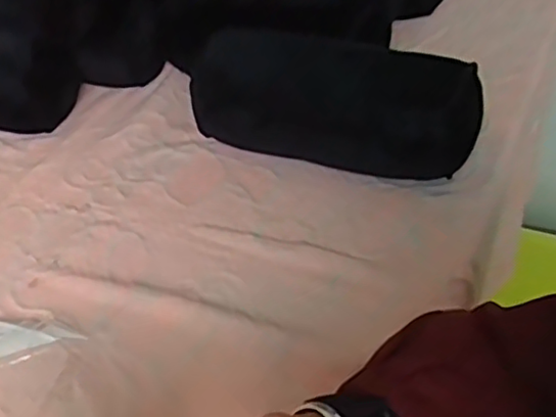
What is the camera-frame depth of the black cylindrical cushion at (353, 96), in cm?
69.2
